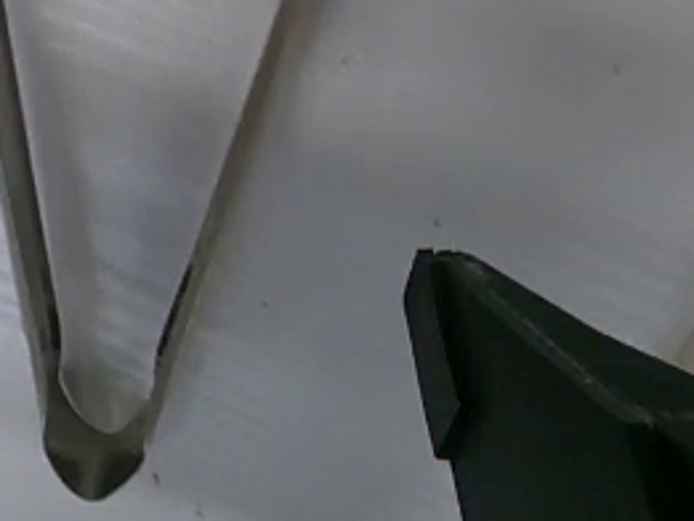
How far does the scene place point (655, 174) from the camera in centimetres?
20.8

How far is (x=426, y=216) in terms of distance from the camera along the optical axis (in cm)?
20.9

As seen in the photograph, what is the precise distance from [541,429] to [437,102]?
102 mm

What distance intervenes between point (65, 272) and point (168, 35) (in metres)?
0.054

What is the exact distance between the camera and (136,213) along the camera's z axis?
20.7 centimetres

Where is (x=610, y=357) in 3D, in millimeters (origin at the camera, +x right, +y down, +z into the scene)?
(25, 9, 108)

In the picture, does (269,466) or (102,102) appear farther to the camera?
(269,466)

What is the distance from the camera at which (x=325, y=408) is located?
8.75 inches

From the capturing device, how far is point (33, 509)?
22.9cm

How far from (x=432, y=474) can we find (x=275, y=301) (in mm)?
50

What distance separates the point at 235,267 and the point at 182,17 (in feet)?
0.168

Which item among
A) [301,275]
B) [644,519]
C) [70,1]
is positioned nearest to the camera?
[644,519]

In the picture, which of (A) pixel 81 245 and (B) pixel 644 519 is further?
(A) pixel 81 245

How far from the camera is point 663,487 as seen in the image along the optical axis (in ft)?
0.277

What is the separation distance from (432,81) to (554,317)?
8.9cm

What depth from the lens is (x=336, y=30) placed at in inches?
7.73

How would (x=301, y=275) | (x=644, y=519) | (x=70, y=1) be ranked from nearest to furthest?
(x=644, y=519)
(x=70, y=1)
(x=301, y=275)

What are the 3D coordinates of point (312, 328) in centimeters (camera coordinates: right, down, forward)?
(-0.8, 1.3, 21.6)

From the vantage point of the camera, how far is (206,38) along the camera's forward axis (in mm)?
196

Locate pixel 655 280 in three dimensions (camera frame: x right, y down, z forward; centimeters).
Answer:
(5.8, 0.3, 21.4)

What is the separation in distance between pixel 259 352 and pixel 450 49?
7.2 cm

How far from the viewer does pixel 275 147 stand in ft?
0.668
